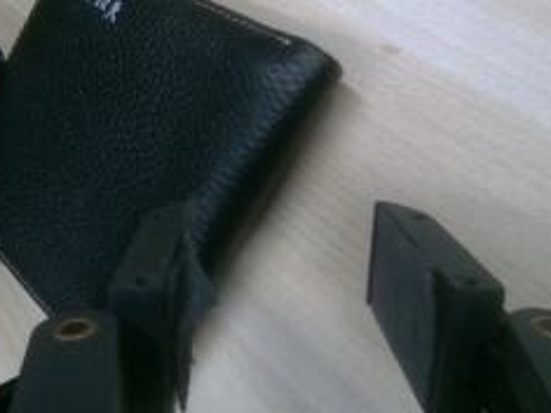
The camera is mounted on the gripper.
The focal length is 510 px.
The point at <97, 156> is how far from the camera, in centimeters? The depth is 14.9 centimeters.
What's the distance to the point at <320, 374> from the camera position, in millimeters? Looks like 123 millimeters.
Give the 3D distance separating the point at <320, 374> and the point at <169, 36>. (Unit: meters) Straight line: 0.100 meters.
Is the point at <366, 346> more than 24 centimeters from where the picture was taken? No
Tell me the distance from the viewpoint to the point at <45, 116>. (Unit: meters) Roughly 0.160 meters from the viewpoint.
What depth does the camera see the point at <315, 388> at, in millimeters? About 123 millimeters.
